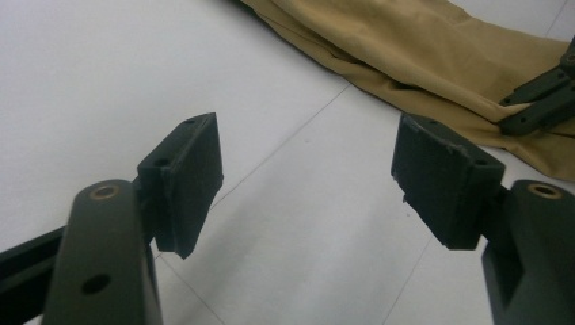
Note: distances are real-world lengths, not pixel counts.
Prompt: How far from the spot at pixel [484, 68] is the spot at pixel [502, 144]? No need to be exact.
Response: around 0.06 m

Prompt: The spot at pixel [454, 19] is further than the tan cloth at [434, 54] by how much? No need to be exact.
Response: around 0.04 m

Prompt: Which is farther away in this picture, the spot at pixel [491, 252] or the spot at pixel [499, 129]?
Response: the spot at pixel [499, 129]

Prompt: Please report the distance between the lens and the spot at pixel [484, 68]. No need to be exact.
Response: around 0.21 m

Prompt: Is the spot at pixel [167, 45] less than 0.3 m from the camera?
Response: yes

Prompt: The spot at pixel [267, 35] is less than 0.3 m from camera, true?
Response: yes

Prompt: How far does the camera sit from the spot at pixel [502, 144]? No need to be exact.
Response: around 0.19 m

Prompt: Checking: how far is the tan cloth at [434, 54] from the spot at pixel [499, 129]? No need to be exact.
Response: around 0.07 m

